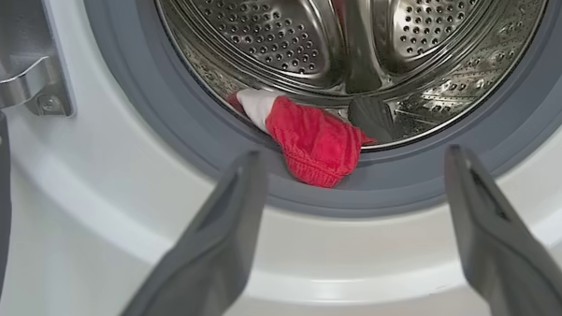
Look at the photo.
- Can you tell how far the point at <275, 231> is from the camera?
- 36.4 cm
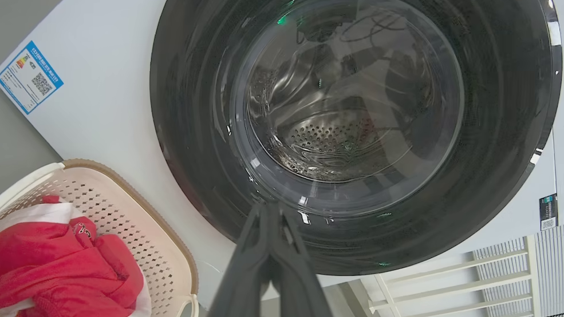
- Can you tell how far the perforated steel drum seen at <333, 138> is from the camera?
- 40.9 cm
